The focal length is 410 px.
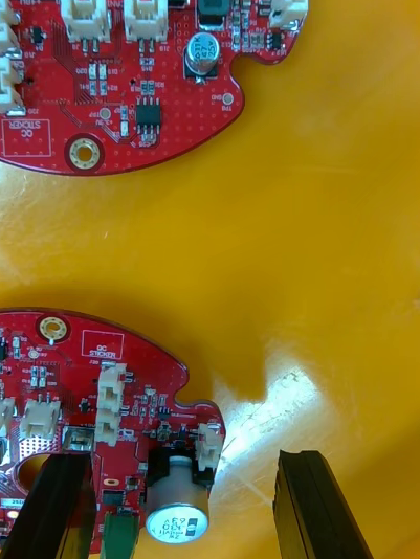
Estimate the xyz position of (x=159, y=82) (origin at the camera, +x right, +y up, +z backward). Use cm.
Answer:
(-1.0, 3.9, -8.0)

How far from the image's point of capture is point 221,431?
0.109 m

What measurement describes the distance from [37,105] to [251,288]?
0.067 meters

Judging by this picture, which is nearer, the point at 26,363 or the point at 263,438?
the point at 26,363

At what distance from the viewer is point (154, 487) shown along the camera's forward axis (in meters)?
0.104

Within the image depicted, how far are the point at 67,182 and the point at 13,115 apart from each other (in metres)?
0.021

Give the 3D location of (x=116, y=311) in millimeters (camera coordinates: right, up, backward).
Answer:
(-25, -8, -108)

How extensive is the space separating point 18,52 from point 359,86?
0.076 metres

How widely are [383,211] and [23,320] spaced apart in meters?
0.093

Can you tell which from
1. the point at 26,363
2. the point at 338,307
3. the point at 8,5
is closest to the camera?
the point at 8,5

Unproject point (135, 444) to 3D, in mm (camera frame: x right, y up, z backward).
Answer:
(-20, -44, -110)

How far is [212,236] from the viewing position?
0.345ft

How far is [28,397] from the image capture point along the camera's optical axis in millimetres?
99

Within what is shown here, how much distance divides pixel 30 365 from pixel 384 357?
9.8 centimetres

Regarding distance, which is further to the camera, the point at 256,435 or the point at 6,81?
the point at 256,435

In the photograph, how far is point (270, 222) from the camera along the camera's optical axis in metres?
0.106

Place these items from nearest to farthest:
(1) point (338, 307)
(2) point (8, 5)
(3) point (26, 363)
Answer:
(2) point (8, 5)
(3) point (26, 363)
(1) point (338, 307)

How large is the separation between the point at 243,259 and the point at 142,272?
26mm

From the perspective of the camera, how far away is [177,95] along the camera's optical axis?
0.081 meters

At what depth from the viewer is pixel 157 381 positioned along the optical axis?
101mm

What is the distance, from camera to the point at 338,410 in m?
0.127

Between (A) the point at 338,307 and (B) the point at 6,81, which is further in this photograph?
(A) the point at 338,307

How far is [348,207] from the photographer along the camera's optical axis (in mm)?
108
